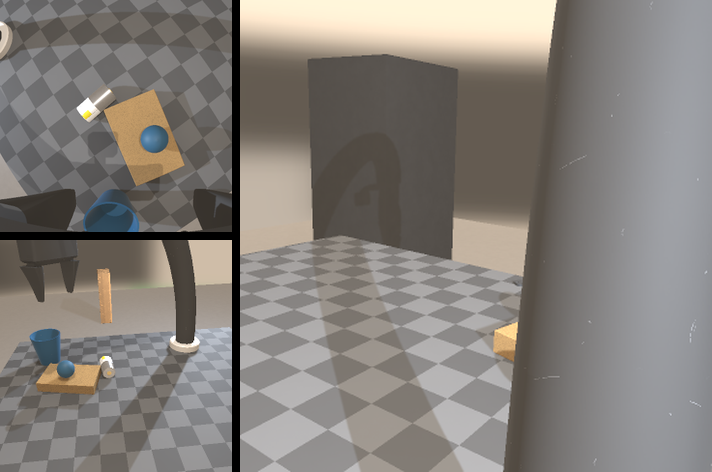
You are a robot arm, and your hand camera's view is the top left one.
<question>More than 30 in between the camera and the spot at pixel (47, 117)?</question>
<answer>no</answer>
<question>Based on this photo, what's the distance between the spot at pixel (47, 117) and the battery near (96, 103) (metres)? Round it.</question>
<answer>approx. 0.11 m</answer>
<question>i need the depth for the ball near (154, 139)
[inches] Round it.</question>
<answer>approx. 11 in</answer>
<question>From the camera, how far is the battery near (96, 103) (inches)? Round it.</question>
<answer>approx. 12 in</answer>
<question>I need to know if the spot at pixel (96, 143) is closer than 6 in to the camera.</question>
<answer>no</answer>
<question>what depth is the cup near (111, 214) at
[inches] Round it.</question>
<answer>approx. 13 in</answer>
